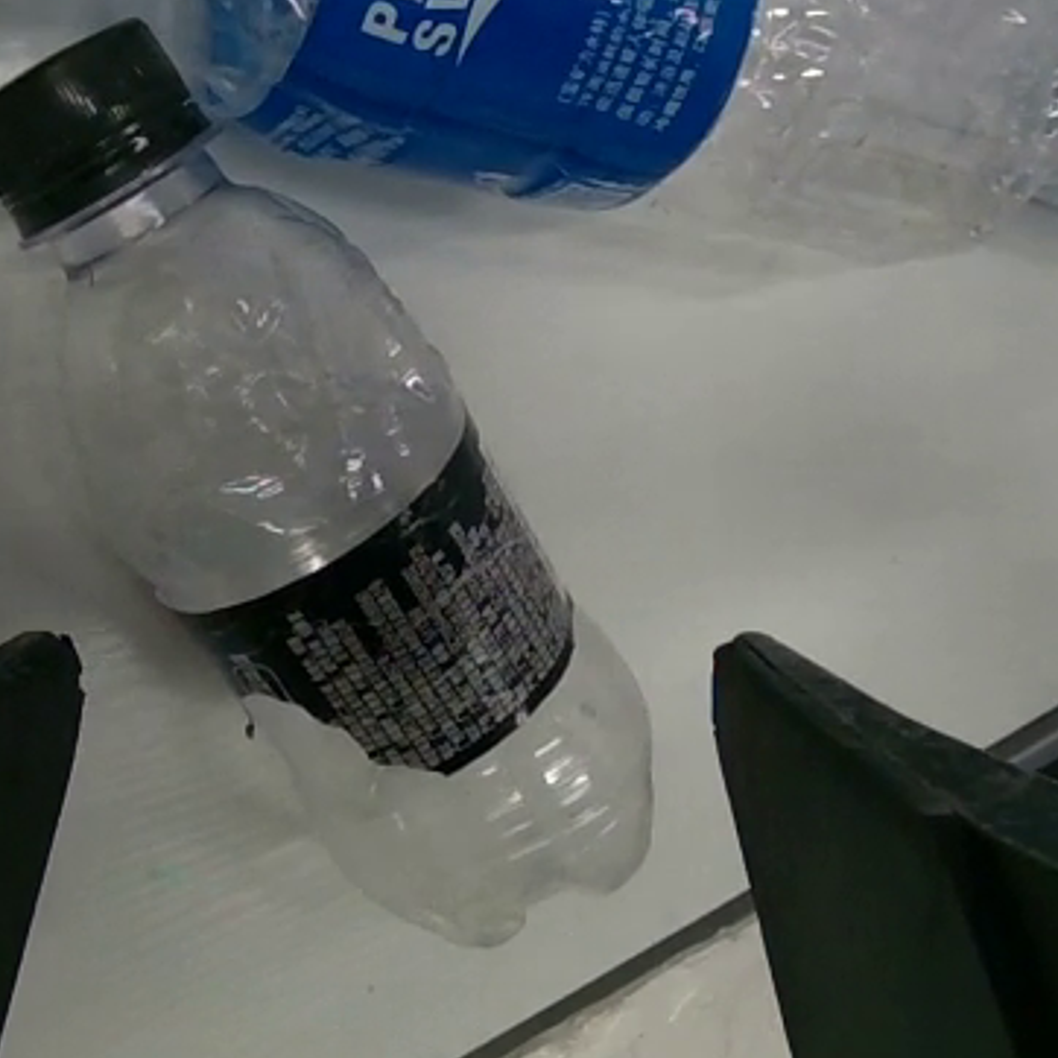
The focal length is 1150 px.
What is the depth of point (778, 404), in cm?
28.3
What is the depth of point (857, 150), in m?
0.210
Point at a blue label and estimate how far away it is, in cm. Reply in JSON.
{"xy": [533, 18], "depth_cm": 15.3}
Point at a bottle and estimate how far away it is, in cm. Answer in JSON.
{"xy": [287, 469], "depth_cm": 15.2}
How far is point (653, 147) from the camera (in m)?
0.177
